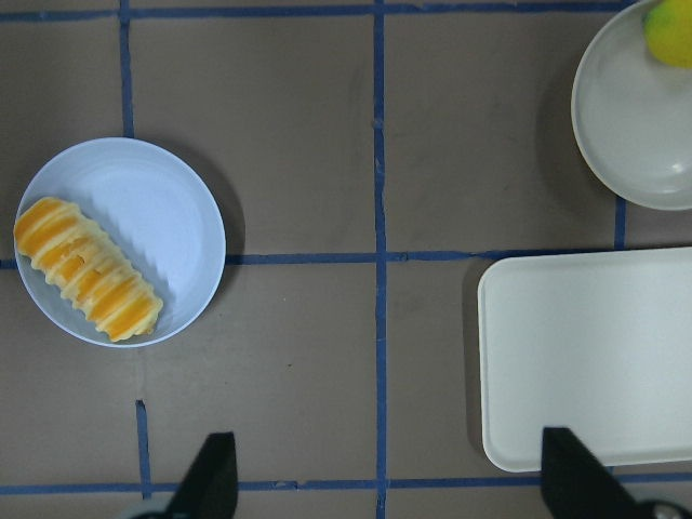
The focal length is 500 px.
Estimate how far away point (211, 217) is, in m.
0.481
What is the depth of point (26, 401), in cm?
51.1
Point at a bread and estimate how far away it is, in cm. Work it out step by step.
Position in the image: (66, 243)
Opposite edges: (28, 208), (151, 331)
Size in pixels = √((151 - 28)² + (331 - 208)²) = 174 px
Actual size ≈ 15.9 cm
Distance from the camera = focal length × actual size / size in pixels = 500 × 15.9 / 174 = 45.7 cm
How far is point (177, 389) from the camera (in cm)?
51.2
